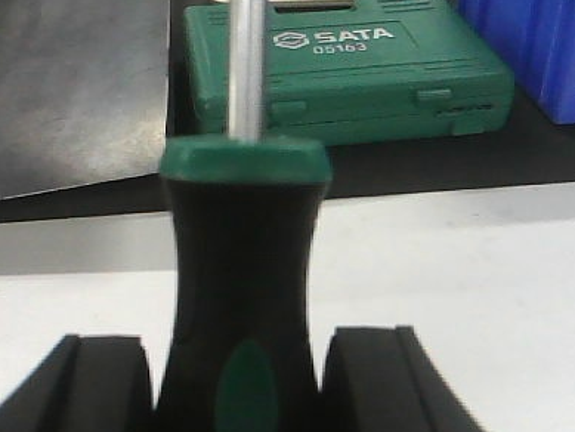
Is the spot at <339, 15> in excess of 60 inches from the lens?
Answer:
No
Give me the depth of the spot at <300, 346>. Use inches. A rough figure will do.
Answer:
4 inches
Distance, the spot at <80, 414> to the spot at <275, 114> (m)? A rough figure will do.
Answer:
0.68 metres
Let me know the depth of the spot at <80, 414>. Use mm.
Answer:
92 millimetres
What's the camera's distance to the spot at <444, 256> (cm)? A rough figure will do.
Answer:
72 centimetres
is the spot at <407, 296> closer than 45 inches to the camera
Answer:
Yes
